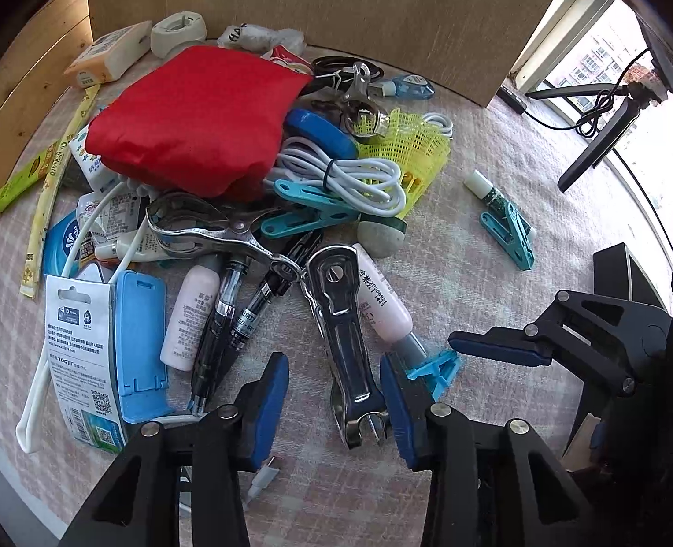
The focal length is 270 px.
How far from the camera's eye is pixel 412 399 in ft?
0.26

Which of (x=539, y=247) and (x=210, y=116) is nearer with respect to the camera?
(x=210, y=116)

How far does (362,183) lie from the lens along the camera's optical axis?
118 mm

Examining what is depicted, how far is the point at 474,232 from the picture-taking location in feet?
0.57

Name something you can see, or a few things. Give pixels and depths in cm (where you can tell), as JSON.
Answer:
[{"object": "blue phone stand", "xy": [141, 346], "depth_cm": 10.9}, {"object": "cardboard box wall", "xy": [339, 28]}, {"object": "chrome metal clamp", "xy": [344, 323], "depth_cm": 11.0}, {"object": "red pouch", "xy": [198, 117], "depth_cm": 8.9}, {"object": "pink tube", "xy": [383, 302], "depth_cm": 13.2}]

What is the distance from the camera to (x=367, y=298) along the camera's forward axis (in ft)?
0.44

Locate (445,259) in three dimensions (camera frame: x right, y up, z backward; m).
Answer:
(0.070, 0.010, -0.164)

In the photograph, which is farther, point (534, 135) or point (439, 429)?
point (534, 135)

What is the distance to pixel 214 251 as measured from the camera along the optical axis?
0.13m

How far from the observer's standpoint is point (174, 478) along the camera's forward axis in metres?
0.05

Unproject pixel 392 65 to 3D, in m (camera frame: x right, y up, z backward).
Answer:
(0.055, 0.207, -0.205)

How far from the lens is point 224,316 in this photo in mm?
122

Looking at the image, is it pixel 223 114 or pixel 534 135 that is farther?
pixel 534 135

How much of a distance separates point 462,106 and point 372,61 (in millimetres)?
99

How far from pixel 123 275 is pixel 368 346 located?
136mm

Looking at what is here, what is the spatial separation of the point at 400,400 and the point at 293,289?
86 millimetres

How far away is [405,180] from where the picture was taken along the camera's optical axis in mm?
137

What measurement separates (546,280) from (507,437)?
17.5cm
